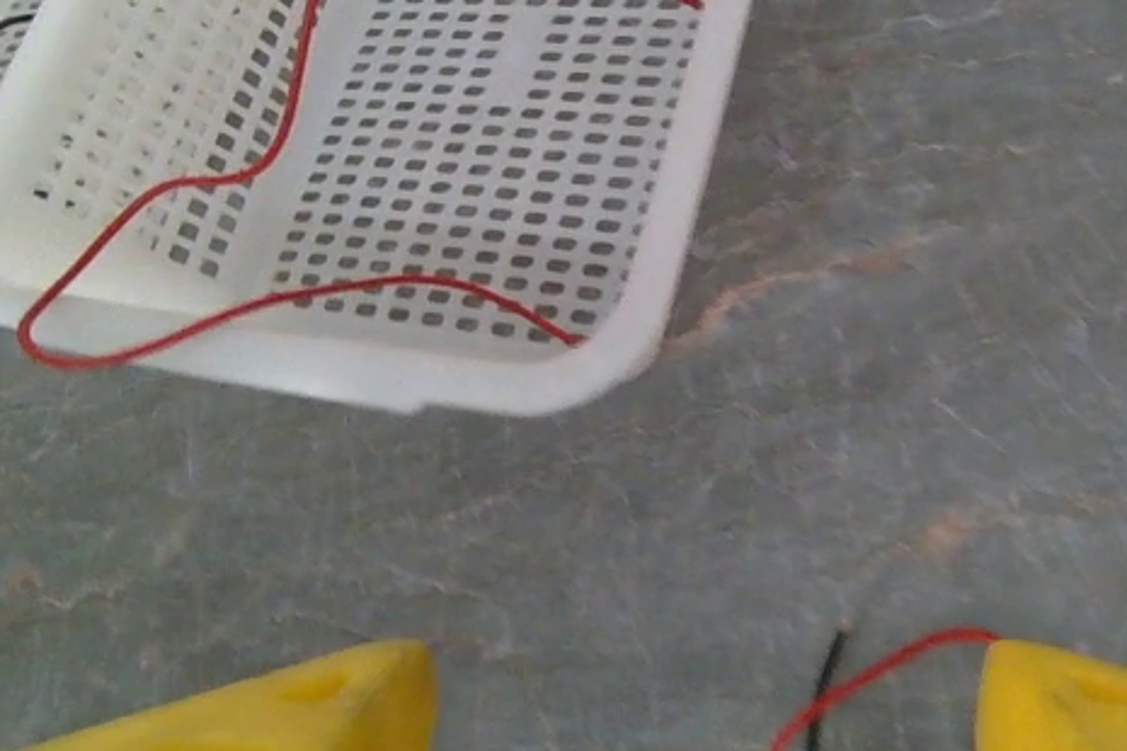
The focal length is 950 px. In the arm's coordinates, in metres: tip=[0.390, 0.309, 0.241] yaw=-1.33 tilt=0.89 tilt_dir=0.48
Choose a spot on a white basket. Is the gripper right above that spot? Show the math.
White basket: at (510, 122)
Spot straight below the gripper: (916, 715)
Error right in the image ≈ -0.145 m
Error up in the image ≈ 0.232 m
Image right, in the arm's axes = (cos(yaw), sin(yaw)) = (cos(-1.33), sin(-1.33)) = (0.238, -0.971)
Image up, in the arm's axes = (-sin(yaw), cos(yaw)) = (0.971, 0.238)
Move = error right × image right + error up × image up = -0.145 × (0.238, -0.971) + 0.232 × (0.971, 0.238) = (0.191, 0.196) m
Target = tip + move = (0.390, 0.309) + (0.191, 0.196) = (0.581, 0.505) m
Length of the move = √(0.191² + 0.196²) = 0.274 m
Lined up (within 0.02 m)? 0.274 ≥ 0.02, so no
